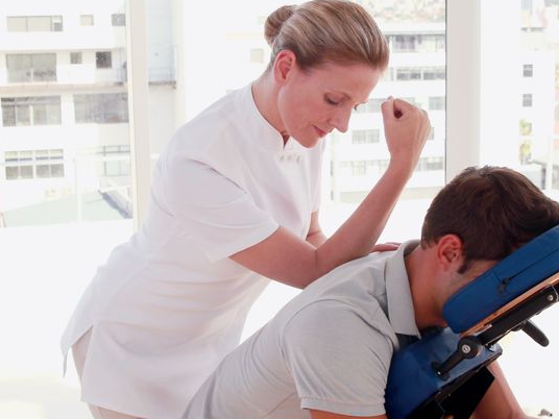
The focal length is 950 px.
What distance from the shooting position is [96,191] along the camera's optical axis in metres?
3.16

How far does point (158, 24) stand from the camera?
2.84 meters

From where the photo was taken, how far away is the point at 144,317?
1.62m

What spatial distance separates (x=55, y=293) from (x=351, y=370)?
2710 millimetres

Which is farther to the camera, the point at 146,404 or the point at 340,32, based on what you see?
the point at 146,404

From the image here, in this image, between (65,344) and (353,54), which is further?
(65,344)

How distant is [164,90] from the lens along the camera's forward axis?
2886mm

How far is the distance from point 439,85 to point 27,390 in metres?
1.91

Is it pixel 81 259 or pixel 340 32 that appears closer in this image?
pixel 340 32

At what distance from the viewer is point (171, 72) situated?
9.48 ft

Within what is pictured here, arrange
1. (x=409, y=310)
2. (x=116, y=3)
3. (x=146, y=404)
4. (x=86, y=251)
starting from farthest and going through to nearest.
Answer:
(x=86, y=251) > (x=116, y=3) > (x=146, y=404) > (x=409, y=310)

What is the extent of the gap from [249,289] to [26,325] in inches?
91.4

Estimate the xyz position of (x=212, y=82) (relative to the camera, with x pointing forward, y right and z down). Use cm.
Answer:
(304, -22, -41)

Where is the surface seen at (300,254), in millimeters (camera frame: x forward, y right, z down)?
(1447, 33, 69)

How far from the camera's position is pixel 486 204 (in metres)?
1.27

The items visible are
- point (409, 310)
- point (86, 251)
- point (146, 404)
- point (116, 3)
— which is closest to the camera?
point (409, 310)

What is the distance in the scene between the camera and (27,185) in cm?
311

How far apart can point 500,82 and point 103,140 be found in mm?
1330

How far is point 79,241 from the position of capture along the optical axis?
3.59m

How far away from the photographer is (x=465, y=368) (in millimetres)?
1233

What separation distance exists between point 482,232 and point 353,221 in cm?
24

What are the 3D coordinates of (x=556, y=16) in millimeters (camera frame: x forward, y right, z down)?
(3517, 1025, -716)

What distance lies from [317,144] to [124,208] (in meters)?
1.68
